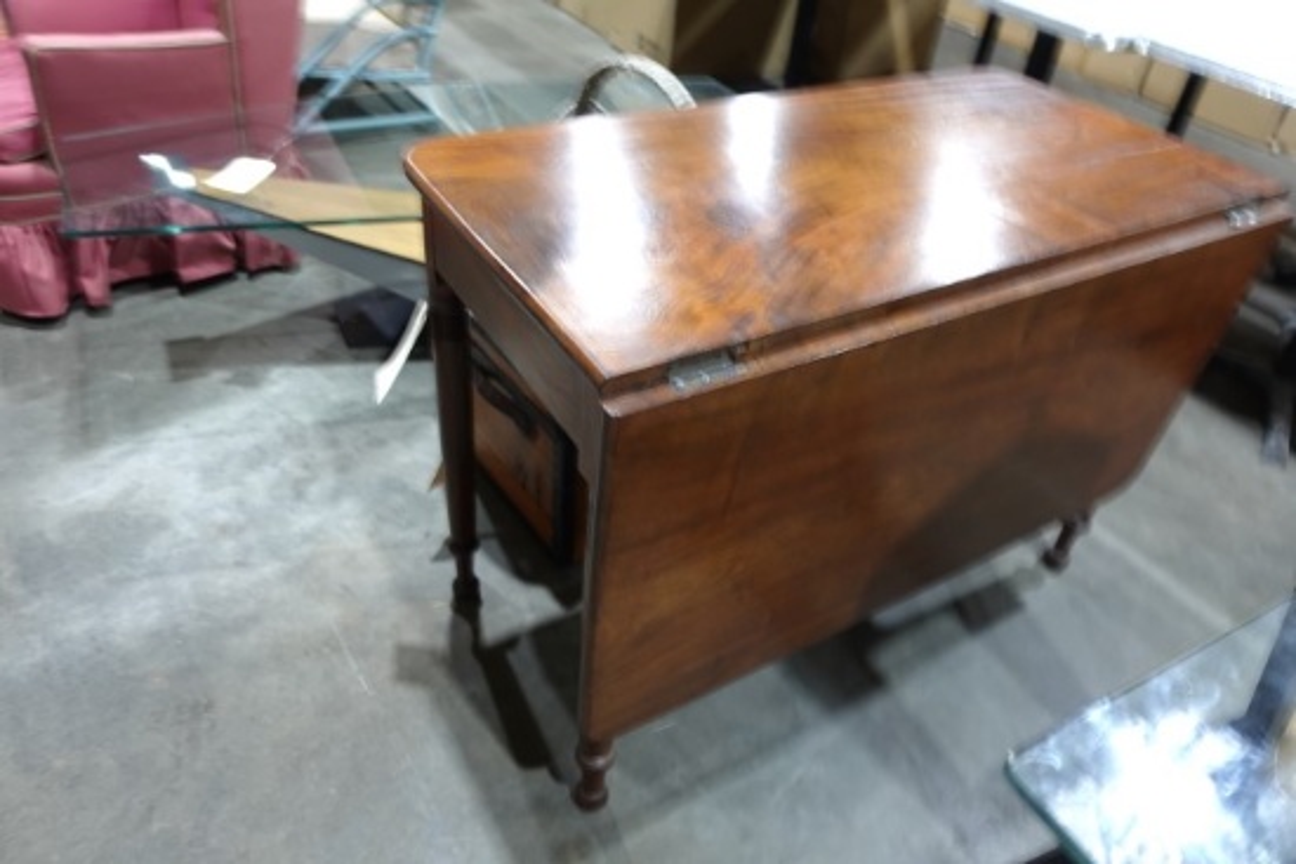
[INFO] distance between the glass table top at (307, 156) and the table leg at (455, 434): 100 cm
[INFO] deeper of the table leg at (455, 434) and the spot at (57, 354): The spot at (57, 354)
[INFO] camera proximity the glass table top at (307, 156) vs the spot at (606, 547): The spot at (606, 547)
